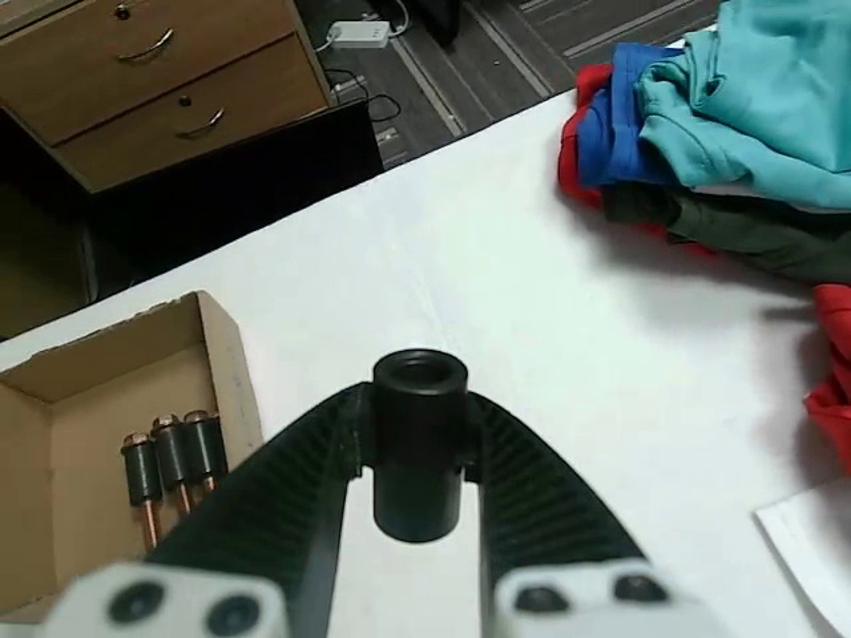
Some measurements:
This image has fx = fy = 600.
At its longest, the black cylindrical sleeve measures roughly 44 mm.
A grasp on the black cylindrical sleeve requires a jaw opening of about 19 mm.
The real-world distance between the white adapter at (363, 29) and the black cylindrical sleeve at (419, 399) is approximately 1775 mm.
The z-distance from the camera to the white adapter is 1683 mm.
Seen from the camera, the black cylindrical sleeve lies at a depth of 124 mm.
